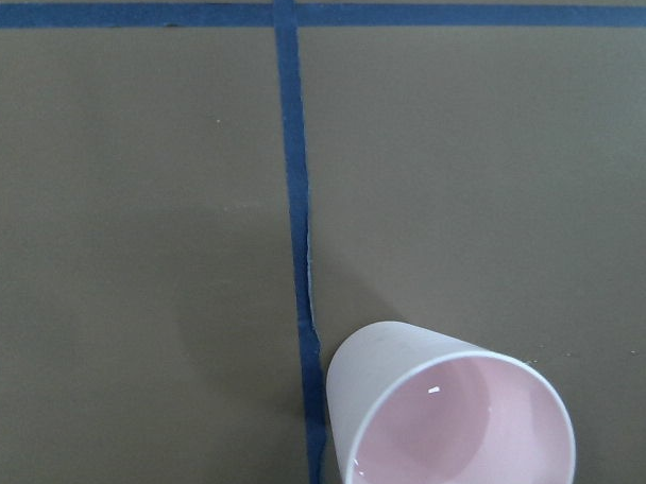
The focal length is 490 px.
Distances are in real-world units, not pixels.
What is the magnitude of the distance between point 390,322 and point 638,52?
185mm

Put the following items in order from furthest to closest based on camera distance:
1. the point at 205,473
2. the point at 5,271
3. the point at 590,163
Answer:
the point at 590,163 → the point at 205,473 → the point at 5,271

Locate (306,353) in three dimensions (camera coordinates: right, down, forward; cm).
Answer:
(-0.8, 5.2, 22.8)

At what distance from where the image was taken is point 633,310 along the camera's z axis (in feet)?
0.85

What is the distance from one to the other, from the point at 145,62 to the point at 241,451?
17.6cm

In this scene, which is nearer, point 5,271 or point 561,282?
point 5,271

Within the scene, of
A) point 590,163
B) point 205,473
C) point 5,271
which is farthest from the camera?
point 590,163

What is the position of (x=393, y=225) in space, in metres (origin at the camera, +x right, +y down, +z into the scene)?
(0.033, -0.008, 0.231)

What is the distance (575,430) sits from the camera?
258 millimetres

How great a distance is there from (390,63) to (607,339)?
0.591ft

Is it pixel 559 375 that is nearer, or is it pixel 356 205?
pixel 356 205

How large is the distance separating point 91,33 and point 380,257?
0.509 feet

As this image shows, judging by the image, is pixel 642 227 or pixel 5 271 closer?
pixel 5 271

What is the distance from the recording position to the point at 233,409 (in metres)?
0.22

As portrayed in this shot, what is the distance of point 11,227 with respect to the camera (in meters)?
0.20

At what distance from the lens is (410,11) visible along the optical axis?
0.737 feet

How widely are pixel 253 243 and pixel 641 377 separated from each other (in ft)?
0.72

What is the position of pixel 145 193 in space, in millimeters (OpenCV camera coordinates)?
(-75, -20, 210)

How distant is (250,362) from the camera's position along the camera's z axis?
22.4 centimetres

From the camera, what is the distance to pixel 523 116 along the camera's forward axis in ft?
0.78

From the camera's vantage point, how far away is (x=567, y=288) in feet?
0.82

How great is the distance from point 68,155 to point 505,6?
0.21 metres

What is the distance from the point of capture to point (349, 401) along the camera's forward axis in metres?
0.17
